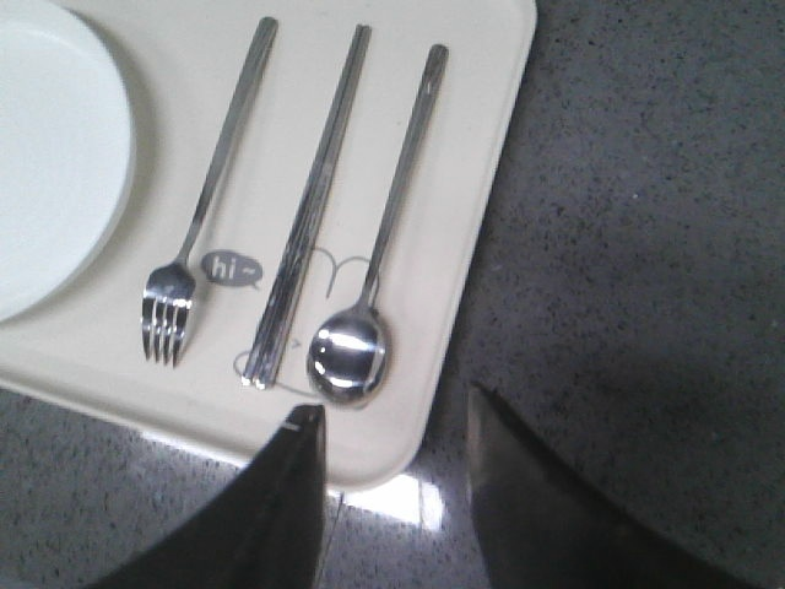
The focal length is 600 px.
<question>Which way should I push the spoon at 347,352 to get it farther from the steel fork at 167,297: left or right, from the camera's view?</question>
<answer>Right.</answer>
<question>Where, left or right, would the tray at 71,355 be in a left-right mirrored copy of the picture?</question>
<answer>Right.</answer>
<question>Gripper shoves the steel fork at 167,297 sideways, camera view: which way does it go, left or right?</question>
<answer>Left.</answer>
